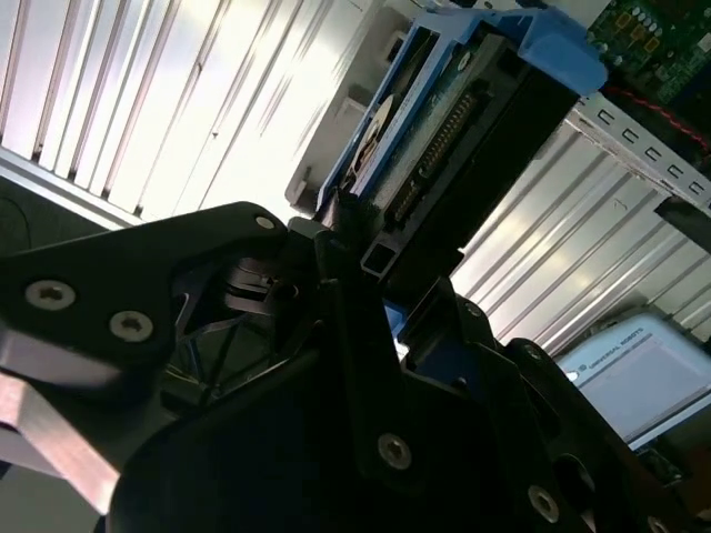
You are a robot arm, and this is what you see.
Need depth of point x=380, y=337 from the camera.
[A] 0.086 m [B] 0.061 m
A
Work out how much farther point x=662, y=406 lies from the camera than point x=331, y=61 does.
[A] 0.197 m [B] 0.127 m [C] 0.473 m [D] 0.305 m
A
Find the depth of point x=26, y=180.
[A] 0.246 m [B] 0.500 m
B
Give me the range from the camera to point x=181, y=118.
[A] 0.324 m [B] 0.461 m [C] 0.657 m [D] 0.935 m
B
